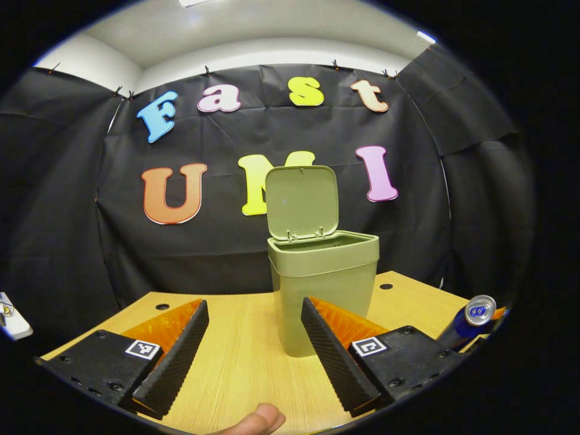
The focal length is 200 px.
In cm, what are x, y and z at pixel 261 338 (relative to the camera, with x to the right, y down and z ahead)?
(-5.1, 31.5, 36.2)

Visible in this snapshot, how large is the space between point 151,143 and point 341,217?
0.922 meters

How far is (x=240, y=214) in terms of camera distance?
2.405 ft

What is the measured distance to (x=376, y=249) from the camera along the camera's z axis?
283 mm

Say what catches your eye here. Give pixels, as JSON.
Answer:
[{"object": "can", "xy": [470, 319]}]

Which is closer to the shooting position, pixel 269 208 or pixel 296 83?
pixel 269 208

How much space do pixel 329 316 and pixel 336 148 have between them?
83.1cm

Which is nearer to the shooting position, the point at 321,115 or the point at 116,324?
the point at 116,324

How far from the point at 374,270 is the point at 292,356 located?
0.245 metres

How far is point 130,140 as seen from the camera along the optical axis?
60.9 cm

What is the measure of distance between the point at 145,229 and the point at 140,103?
0.791 m

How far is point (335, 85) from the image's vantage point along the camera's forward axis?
80.7 cm

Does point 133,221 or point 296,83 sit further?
point 296,83

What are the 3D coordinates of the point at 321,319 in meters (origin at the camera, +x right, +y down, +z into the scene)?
(0.023, 0.073, 0.107)

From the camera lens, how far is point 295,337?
0.906 ft

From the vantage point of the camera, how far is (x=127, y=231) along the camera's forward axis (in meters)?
0.576

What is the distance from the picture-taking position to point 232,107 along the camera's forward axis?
742 mm

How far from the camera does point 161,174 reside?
65.9cm
